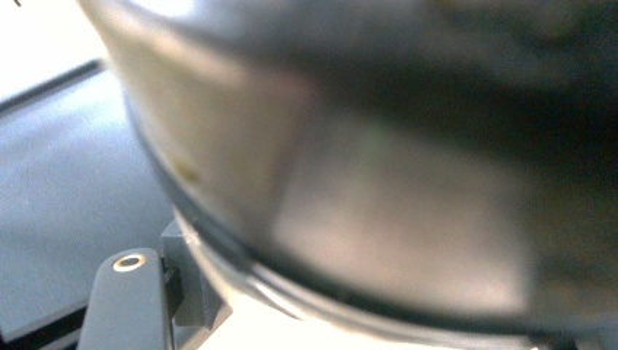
(1) Tell me how far into the scene point (50, 120) sits, measured from the camera. Round it.
Solution: 9 inches from the camera.
(2) How far back from the lens is point (105, 136)? Round it.
Solution: I'd say 8 inches.
(3) how far between point (22, 261) and point (92, 155)
Round it.
Solution: They're about 3 inches apart.
